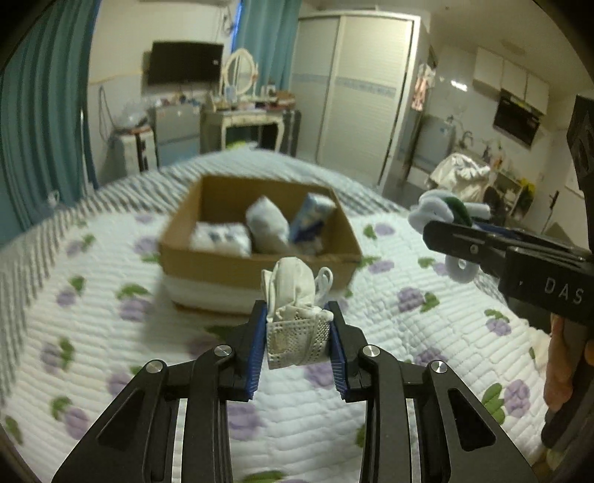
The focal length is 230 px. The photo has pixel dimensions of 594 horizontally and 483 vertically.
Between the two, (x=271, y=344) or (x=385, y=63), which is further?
(x=385, y=63)

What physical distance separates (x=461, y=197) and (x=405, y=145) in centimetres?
143.1

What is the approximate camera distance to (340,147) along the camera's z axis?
232.3 centimetres

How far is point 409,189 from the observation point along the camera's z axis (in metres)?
2.746

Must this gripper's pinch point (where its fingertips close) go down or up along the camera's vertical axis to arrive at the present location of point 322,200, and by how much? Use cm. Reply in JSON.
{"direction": "up", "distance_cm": 10.2}

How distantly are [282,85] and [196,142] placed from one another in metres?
1.423

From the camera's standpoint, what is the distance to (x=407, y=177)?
117.31 inches

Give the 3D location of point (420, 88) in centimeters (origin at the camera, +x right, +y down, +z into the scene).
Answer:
(134.1, -172.2, 171.0)

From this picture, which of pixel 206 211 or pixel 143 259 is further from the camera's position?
pixel 206 211

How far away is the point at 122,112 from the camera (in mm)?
1171

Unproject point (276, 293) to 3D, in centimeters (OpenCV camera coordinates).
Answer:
(-0.9, 2.2, 11.3)

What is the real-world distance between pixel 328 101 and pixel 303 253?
2.471 m

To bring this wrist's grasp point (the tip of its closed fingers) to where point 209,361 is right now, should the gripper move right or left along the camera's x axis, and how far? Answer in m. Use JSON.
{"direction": "left", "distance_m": 0.030}

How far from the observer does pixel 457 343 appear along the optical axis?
0.230 metres

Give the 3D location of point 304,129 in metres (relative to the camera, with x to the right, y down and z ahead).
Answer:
(0.125, -1.457, 2.509)

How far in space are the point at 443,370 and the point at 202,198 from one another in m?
0.362

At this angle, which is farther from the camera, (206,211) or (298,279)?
(206,211)

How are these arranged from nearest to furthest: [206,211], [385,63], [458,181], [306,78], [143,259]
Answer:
[143,259] → [206,211] → [458,181] → [385,63] → [306,78]

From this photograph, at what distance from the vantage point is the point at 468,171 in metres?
1.082

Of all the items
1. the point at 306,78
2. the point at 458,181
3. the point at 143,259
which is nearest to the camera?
the point at 143,259

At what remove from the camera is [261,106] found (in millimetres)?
1998

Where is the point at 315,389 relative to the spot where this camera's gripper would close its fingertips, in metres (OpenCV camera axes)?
(0.022, 0.111, 0.076)

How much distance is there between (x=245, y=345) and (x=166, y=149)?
6.173 ft

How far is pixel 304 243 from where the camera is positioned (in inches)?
13.01

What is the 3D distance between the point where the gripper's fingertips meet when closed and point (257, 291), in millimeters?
104

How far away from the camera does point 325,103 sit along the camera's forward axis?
2170 mm

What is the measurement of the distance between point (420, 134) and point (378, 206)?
301.3cm
